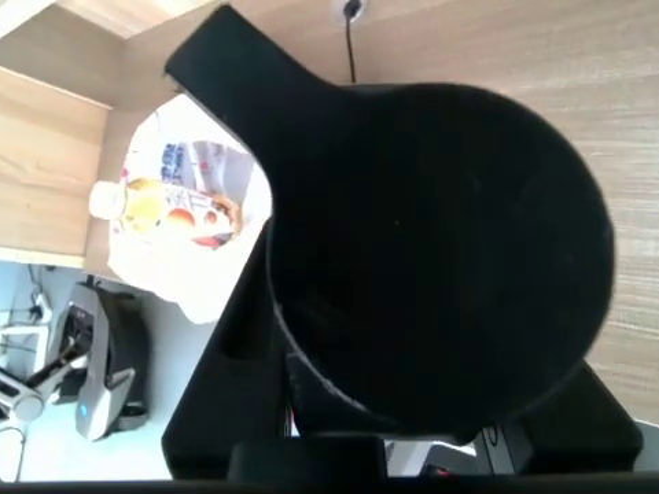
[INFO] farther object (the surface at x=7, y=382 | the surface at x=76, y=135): surface at x=7, y=382
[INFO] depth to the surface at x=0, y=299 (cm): 294
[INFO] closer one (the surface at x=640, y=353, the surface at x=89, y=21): surface at x=640, y=353
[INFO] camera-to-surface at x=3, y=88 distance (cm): 75
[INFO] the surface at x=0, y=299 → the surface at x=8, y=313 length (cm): 11
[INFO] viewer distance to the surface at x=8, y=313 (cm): 293
